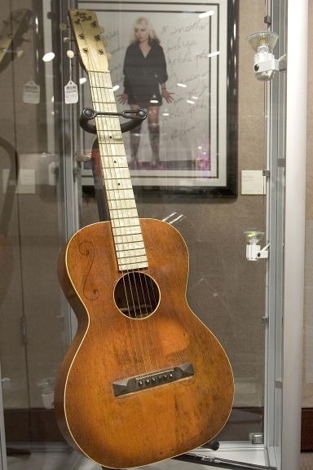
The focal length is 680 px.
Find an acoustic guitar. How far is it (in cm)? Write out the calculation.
Position in the image: (134, 319)
Opposite edges: (88, 13), (150, 463)
Span in the image = sqrt((150 - 88)**2 + (463 - 13)**2) = 454 px
Actual span ~ 94.7 cm
Depth = focal length * actual span / span in the image = 680 * 94.7 / 454 = 141.8 cm
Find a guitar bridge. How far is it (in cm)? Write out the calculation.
Position in the image: (152, 379)
Opposite edges: (113, 390), (192, 369)
Span in the image = sqrt((192 - 113)**2 + (390 - 369)**2) = 82 px
Actual span ~ 16.8 cm
Depth = focal length * actual span / span in the image = 680 * 16.8 / 82 = 139.3 cm
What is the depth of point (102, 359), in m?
1.377
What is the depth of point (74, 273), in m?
1.395
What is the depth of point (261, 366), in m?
1.782
